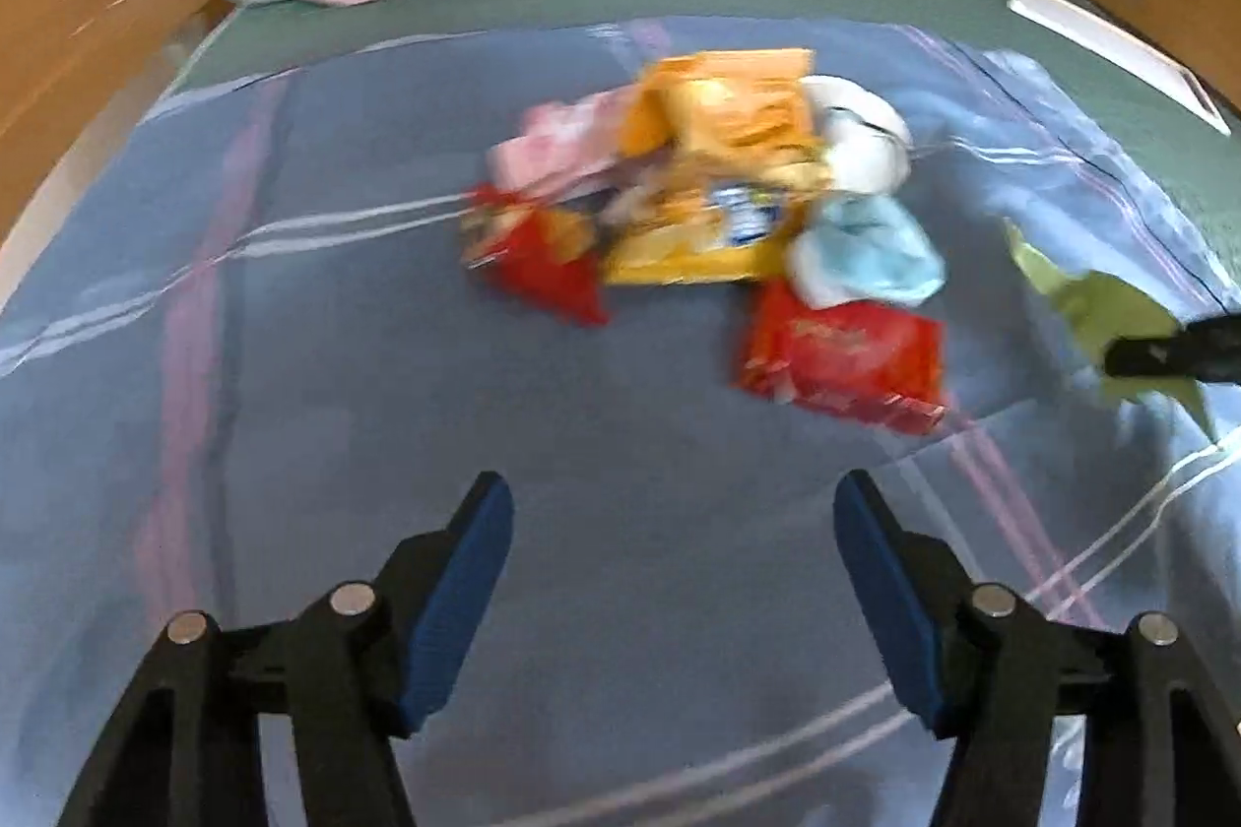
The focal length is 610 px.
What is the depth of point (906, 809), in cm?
15.2
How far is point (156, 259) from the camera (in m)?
0.279
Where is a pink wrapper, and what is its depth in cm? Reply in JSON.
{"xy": [563, 145], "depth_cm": 31.4}
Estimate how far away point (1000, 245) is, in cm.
36.2
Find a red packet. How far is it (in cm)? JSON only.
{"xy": [844, 356], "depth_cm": 26.0}
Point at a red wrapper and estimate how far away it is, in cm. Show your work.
Position in the image: (544, 263)
Endpoints: (521, 299), (558, 205)
Apparent size = √((558 - 521)² + (299 - 205)²) = 101 px
True size ≈ 4.9 cm
Depth = focal length · true size / apparent size = 610 · 4.9 / 101 = 29.6 cm
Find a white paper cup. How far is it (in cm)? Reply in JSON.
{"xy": [864, 130], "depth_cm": 35.7}
